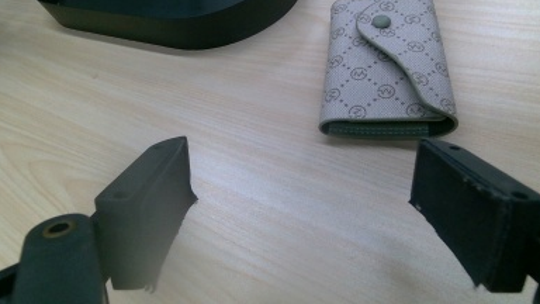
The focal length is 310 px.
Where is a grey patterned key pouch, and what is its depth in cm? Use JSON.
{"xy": [388, 100], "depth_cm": 15.2}
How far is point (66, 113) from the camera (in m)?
0.231
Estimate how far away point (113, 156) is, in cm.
19.7
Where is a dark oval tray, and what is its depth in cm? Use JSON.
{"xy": [190, 7], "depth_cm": 27.4}
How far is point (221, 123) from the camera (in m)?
0.193
